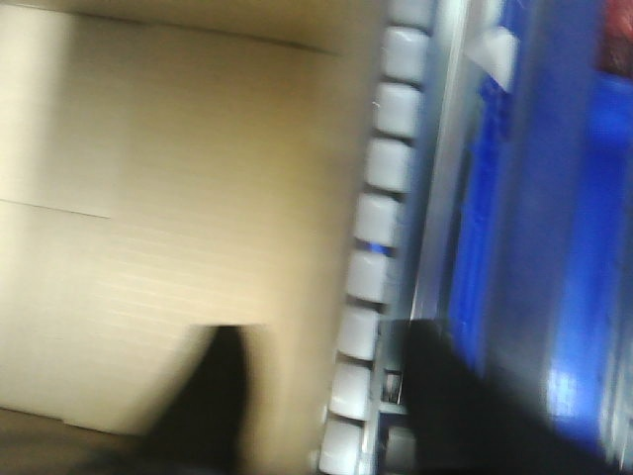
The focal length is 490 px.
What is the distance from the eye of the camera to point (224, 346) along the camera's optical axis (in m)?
0.11

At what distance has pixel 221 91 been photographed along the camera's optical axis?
331mm

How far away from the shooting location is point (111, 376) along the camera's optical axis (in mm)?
317

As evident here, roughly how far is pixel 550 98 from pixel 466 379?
8.62 inches

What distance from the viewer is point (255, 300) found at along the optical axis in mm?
311

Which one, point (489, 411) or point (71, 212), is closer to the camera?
point (489, 411)

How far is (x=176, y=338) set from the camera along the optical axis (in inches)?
12.44

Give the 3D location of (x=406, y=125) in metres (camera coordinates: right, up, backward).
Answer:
(0.059, 0.062, -0.323)

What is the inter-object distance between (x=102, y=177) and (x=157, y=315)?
9.9cm

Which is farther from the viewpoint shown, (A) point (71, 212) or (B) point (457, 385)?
(A) point (71, 212)

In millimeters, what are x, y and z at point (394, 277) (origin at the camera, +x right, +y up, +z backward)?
(50, -37, -316)

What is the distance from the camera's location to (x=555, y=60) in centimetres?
26.8

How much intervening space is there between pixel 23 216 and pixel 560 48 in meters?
0.34

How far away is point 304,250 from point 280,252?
15 mm

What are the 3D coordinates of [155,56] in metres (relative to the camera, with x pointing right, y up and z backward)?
(-0.108, 0.110, -0.337)

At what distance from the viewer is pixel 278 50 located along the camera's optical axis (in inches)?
12.84

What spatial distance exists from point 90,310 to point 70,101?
14.1cm

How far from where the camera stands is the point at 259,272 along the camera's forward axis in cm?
31.3

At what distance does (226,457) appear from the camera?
0.301 feet
